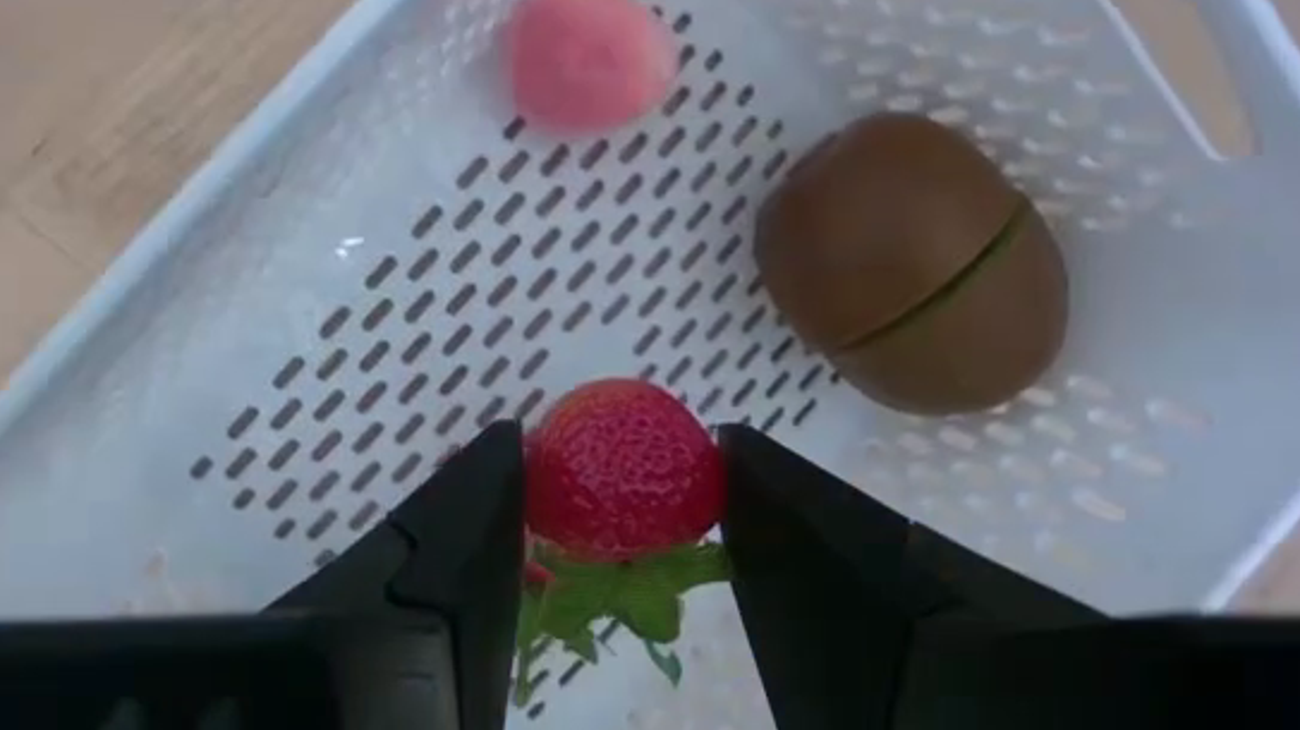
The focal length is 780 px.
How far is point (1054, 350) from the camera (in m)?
0.155
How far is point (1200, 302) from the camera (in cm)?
14.1
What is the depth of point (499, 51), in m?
0.161
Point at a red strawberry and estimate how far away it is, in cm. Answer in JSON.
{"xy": [623, 467], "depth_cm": 9.8}
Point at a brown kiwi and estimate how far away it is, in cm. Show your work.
Location: (910, 264)
Edge pixels: (803, 156), (1031, 385)
Size in pixels = √((1031 - 803)² + (385 - 156)²) = 323 px
Real size ≈ 6.5 cm
Depth = focal length × real size / size in pixels = 780 × 6.5 / 323 = 15.7 cm
